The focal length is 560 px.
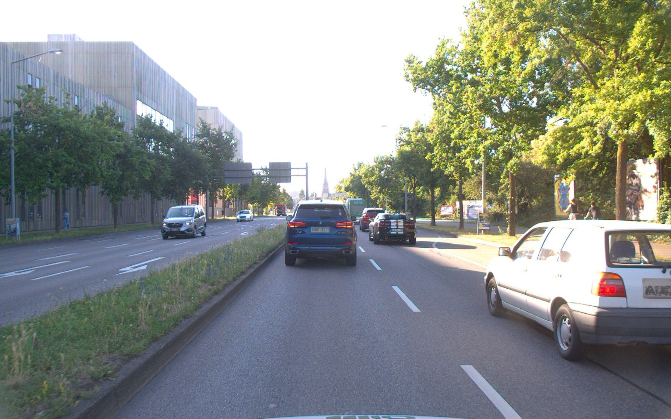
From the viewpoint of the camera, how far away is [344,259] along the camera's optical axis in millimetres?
15242

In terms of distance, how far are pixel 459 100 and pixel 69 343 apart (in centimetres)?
2496

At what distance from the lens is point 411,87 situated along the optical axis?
2764cm

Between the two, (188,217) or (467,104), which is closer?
(467,104)

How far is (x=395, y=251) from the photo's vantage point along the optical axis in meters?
20.9

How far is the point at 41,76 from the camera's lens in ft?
157

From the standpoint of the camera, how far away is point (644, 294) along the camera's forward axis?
4.96m

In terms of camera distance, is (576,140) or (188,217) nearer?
(576,140)

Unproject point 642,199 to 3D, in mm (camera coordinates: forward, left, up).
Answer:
(27772, -14834, 316)

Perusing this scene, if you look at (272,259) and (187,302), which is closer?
(187,302)

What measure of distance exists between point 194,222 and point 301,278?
20560mm

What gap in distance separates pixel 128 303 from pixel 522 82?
1907 centimetres

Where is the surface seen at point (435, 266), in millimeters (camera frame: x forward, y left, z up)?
(15417, -2579, -1582)

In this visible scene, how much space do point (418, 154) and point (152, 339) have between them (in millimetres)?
44965

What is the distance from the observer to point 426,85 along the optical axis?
27.4 meters

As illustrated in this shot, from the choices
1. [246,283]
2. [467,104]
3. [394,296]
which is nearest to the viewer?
[394,296]

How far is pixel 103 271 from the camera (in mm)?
14184

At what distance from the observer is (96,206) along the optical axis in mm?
58941

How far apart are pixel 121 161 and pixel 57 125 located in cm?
1124

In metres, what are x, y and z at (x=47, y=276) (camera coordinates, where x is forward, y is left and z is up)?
(13.74, 7.16, -1.63)

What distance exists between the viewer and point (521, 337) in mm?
6908

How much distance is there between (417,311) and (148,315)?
4.03 metres

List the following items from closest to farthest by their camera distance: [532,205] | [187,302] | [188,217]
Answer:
1. [187,302]
2. [188,217]
3. [532,205]
